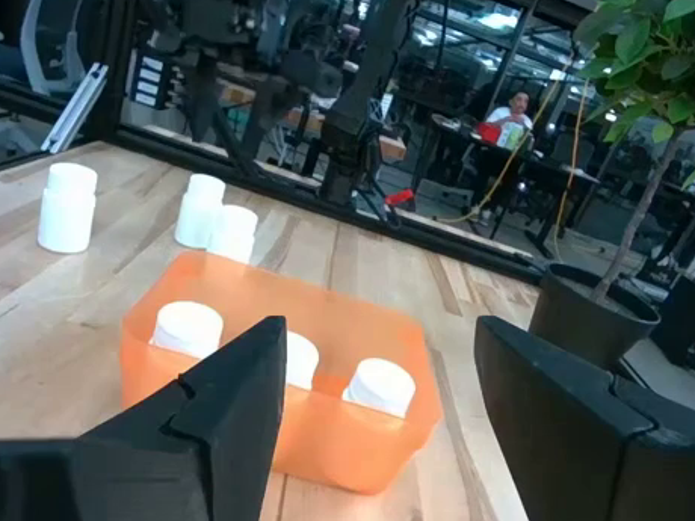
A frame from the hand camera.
Operator: I want the depth gap: how far behind the surface at (411, 387) is the surface at (366, 163)? Answer in a sentence.
Robot: Measured from the camera, the surface at (366, 163) sits behind the surface at (411, 387) by 448 millimeters.
Operator: Between the surface at (565, 319) and the surface at (428, 157), what's the distance? Answer in a sentence.
Robot: From the surface at (565, 319) to the surface at (428, 157) it is 3884 millimeters.
Operator: What's the depth of the surface at (95, 82) in this frame? Answer in a sentence.
Robot: The camera is separated from the surface at (95, 82) by 670 millimeters.
